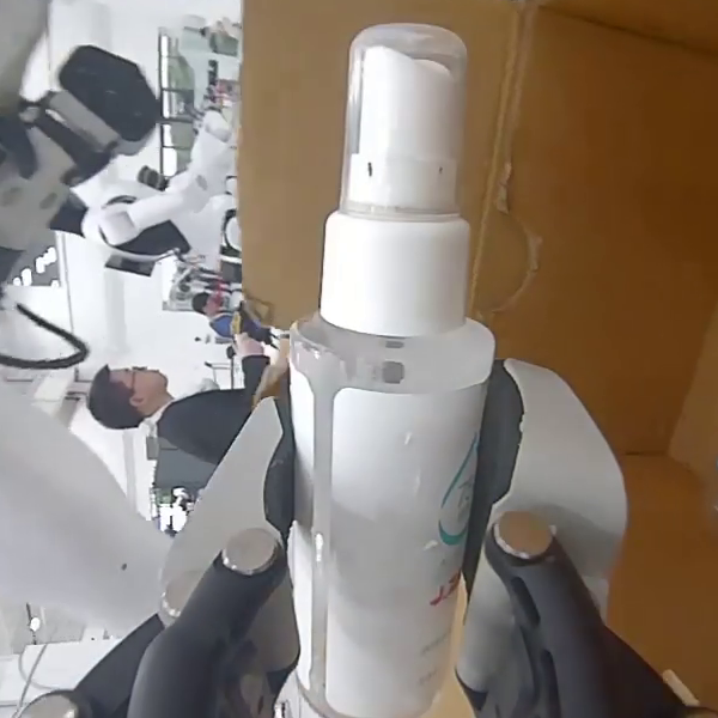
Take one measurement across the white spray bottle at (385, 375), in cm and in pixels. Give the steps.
Actual span ≈ 3.6 cm
Endpoints: (292, 375), (487, 377)
Span in the image = √((487 - 292)² + (377 - 375)²) = 195 px
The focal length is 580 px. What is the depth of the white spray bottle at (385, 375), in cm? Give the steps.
Distance = focal length × actual span / span in the image = 580 × 3.6 / 195 = 10.7 cm
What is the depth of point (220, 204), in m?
2.063
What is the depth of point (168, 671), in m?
0.066
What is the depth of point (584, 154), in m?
0.267
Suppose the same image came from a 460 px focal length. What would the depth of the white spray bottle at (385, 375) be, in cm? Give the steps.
Distance = focal length × actual span / span in the image = 460 × 3.6 / 195 = 8.5 cm
